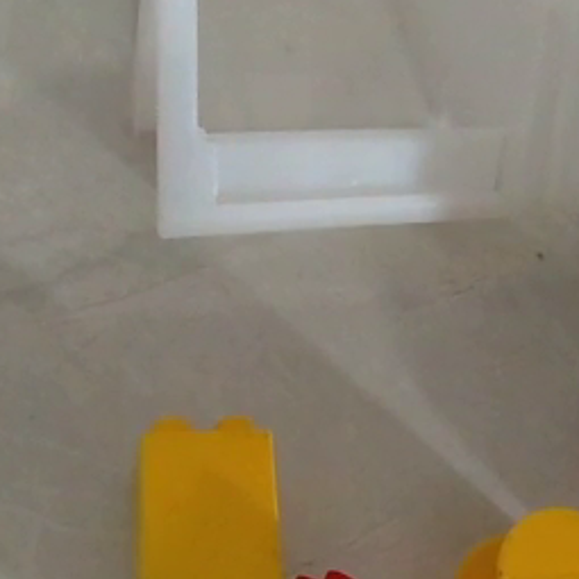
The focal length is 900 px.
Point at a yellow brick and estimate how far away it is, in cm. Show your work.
Location: (210, 514)
Opposite edges: (134, 522), (279, 518)
Apparent span = √((279 − 134)² + (522 − 518)²) = 145 px
Real span ≈ 3.3 cm
Depth = focal length × real span / apparent span = 900 × 3.3 / 145 = 20.5 cm
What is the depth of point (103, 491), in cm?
23.1
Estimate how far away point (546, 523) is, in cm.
22.3
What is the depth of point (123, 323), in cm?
25.7
